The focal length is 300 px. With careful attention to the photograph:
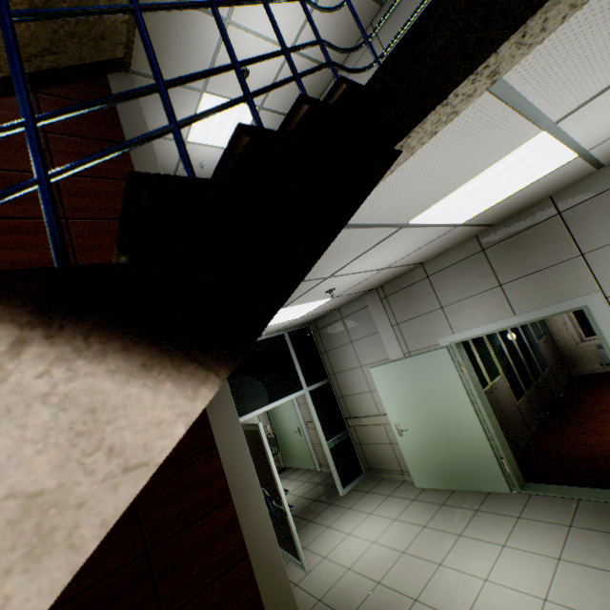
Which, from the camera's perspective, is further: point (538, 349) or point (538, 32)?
point (538, 349)

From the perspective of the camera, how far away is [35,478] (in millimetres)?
343

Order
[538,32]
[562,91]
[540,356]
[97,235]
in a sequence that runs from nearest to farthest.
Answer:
[538,32], [562,91], [97,235], [540,356]

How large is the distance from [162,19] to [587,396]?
30.1 feet

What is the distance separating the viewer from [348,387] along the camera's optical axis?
20.1ft

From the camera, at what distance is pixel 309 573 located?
396cm

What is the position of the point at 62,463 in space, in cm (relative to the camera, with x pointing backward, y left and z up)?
(-36, 29, -19)

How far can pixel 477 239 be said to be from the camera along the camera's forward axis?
3.89 meters

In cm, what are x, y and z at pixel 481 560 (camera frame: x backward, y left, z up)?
(-319, -185, -267)

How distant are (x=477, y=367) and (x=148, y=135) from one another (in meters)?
5.45

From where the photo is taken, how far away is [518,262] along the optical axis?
360cm

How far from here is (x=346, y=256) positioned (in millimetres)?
2703

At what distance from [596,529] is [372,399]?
10.4 feet

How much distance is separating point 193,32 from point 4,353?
16.2 ft

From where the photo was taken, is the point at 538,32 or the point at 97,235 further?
the point at 97,235

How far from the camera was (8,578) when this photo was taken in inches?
12.1

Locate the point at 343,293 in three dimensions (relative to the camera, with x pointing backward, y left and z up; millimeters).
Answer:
(-4484, -568, 175)

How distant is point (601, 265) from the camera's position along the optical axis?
306 centimetres

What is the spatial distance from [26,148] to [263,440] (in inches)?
167

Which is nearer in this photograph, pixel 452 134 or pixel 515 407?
pixel 452 134

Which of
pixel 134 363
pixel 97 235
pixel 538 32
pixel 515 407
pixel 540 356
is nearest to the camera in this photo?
pixel 134 363

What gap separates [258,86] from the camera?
15.7 feet

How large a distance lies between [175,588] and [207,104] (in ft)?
19.4
